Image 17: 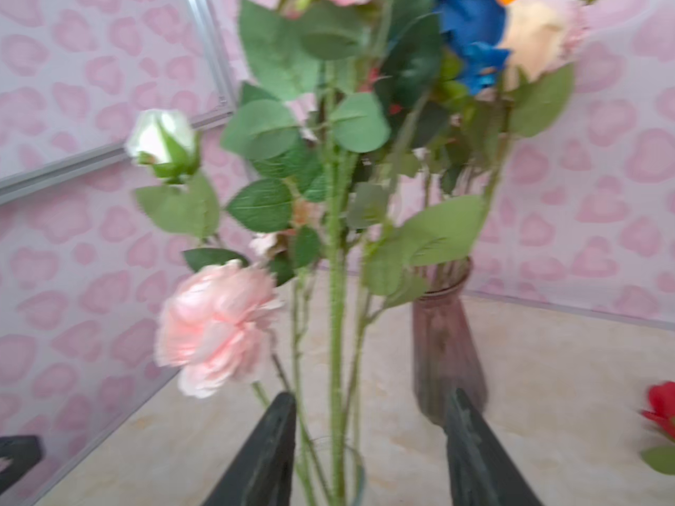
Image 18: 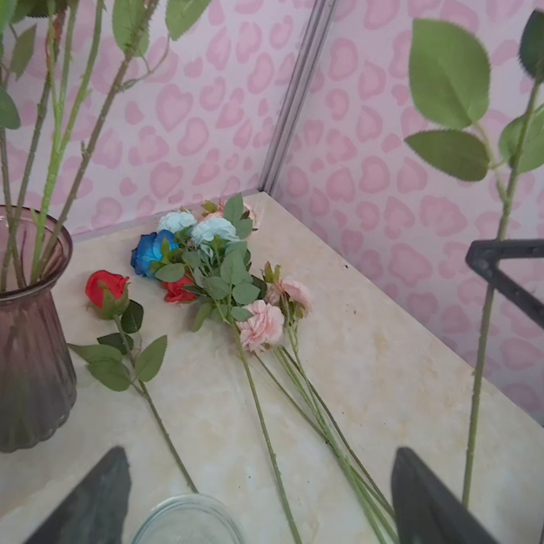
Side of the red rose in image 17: right.
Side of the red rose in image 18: left.
